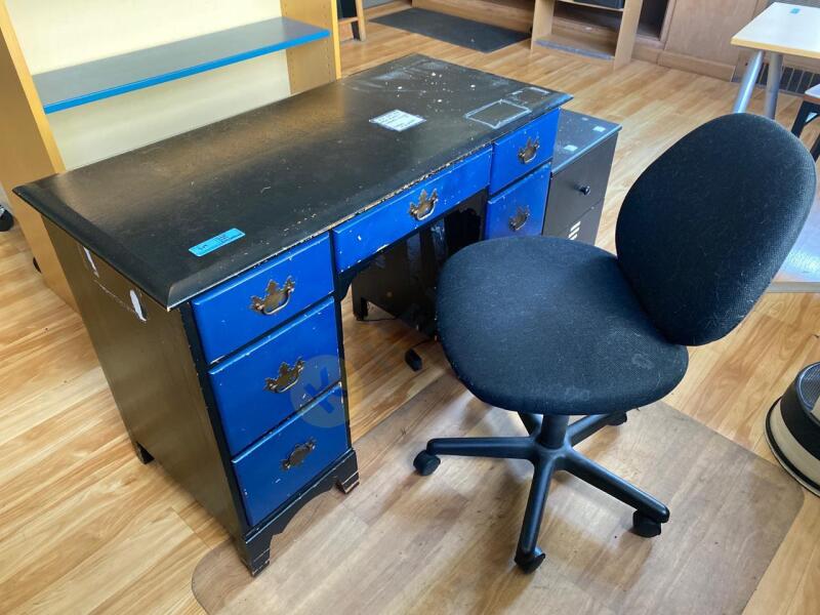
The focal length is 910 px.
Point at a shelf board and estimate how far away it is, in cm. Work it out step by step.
Pixel: (169, 63)
Opposite edges: (40, 93), (325, 30)
Apparent size = √((325 − 40)² + (93 − 30)²) = 292 px
True size ≈ 73.8 cm
Depth = focal length × true size ÷ apparent size = 910 × 73.8 ÷ 292 = 230.0 cm
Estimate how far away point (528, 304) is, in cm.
186.8
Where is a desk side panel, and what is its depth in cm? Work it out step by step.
Pixel: (151, 375)
Opposite edges: (49, 221), (237, 535)
Apparent size = √((237 − 49)² + (535 − 221)²) = 366 px
True size ≈ 72.0 cm
Depth = focal length × true size ÷ apparent size = 910 × 72.0 ÷ 366 = 179.0 cm
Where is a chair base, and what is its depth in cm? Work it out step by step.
Pixel: (544, 464)
Opposite edges: (429, 442), (667, 509)
Apparent size = √((667 − 429)² + (509 − 442)²) = 247 px
True size ≈ 55.0 cm
Depth = focal length × true size ÷ apparent size = 910 × 55.0 ÷ 247 = 202.6 cm
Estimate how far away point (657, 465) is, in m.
2.178
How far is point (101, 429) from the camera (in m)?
2.268
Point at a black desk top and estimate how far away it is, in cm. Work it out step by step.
Pixel: (273, 174)
Opposite edges: (76, 236), (560, 92)
Apparent size = √((560 − 76)² + (236 − 92)²) = 505 px
True size ≈ 98.1 cm
Depth = focal length × true size ÷ apparent size = 910 × 98.1 ÷ 505 = 176.8 cm
